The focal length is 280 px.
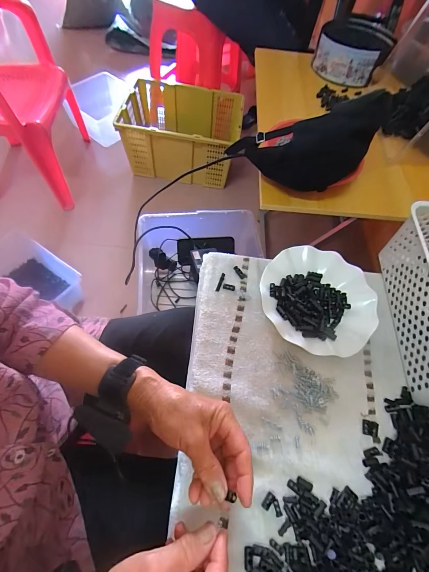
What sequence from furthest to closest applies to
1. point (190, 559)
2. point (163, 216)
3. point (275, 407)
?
point (163, 216), point (275, 407), point (190, 559)

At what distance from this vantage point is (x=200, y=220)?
0.75 m

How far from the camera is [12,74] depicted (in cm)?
106.0

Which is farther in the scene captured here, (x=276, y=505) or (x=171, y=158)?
(x=171, y=158)

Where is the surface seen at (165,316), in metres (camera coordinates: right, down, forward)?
(-0.090, 0.056, 0.502)

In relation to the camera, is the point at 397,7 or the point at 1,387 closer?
the point at 1,387

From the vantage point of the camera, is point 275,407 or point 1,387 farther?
point 275,407

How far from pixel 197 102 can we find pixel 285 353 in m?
1.29

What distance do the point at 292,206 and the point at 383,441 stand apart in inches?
15.66

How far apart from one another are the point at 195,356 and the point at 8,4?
4.258 feet

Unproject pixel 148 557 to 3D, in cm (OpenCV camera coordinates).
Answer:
(-5.7, 23.4, 23.7)

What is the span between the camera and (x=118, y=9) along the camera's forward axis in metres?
1.72

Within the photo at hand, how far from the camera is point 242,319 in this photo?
0.43m

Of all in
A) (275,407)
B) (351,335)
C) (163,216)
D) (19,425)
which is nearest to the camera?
(19,425)

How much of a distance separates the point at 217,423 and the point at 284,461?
0.12m

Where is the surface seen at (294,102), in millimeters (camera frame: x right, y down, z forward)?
(300, -685, 1027)

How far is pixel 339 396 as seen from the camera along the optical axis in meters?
0.39

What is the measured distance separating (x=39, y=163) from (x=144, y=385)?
98.3cm

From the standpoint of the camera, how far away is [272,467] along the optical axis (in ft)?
1.12

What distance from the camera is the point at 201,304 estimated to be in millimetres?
441

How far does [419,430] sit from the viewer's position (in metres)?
0.36

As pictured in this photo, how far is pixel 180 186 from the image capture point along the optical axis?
4.096 ft

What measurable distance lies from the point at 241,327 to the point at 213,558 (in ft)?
0.84
